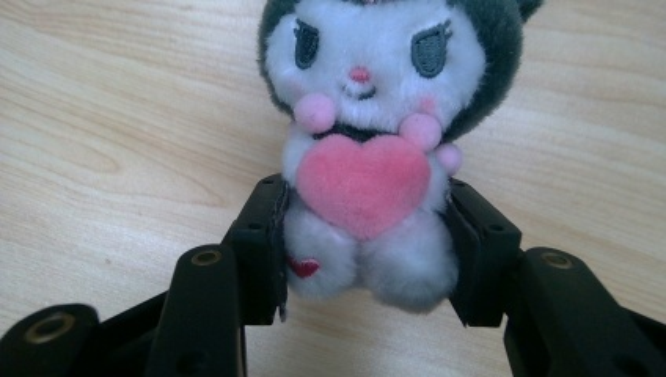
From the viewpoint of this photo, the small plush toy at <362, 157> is 0.066 meters away.
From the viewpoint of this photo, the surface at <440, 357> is 0.153 meters away.
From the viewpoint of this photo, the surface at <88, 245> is 0.147 meters away.
